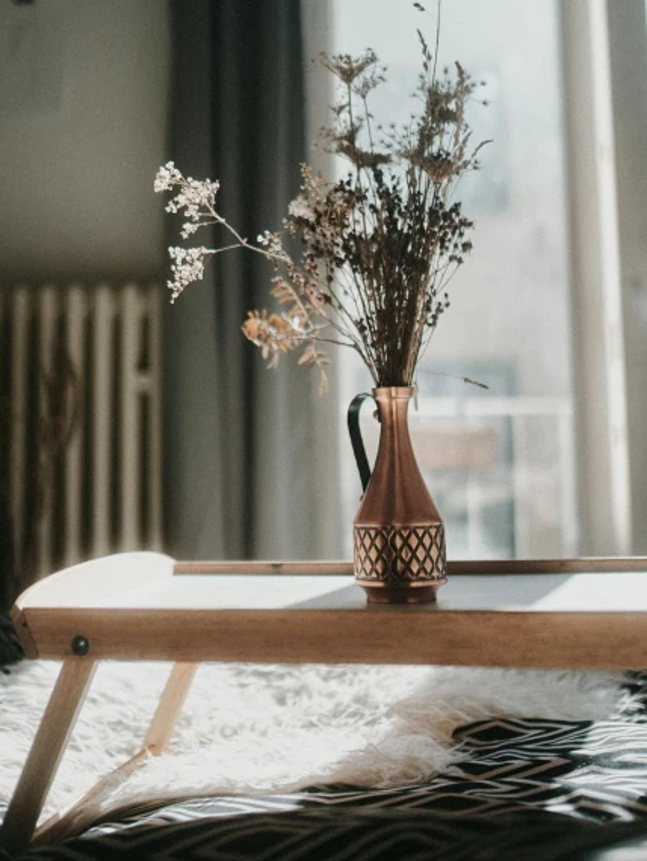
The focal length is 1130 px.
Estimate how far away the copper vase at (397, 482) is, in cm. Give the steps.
Opposite edges: (393, 386), (399, 605)
Physical size ≈ 22.5 cm
Apparent size = √((399 − 393)² + (605 − 386)²) = 219 px
Distance from the camera = focal length × physical size ÷ apparent size = 1130 × 22.5 ÷ 219 = 116.1 cm
